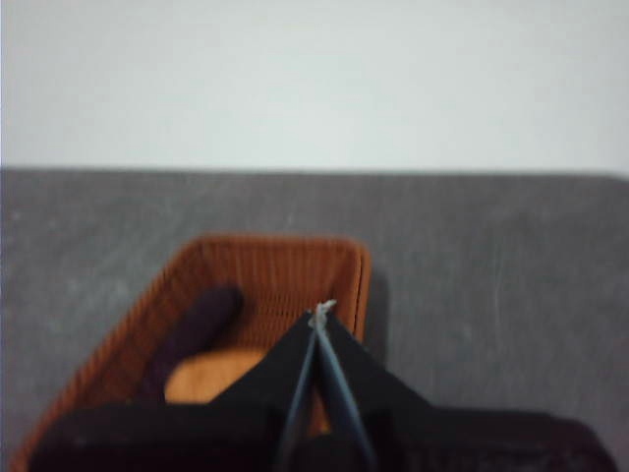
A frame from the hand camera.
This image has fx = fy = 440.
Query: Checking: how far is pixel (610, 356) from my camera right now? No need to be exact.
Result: 39 centimetres
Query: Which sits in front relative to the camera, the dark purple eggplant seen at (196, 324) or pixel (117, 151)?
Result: the dark purple eggplant seen at (196, 324)
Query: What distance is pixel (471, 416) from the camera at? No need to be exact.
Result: 6 centimetres
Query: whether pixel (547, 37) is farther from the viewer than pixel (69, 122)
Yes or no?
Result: no
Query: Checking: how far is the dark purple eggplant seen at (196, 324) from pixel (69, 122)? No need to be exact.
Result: 60 centimetres
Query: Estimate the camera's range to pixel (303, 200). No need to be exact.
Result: 68 centimetres
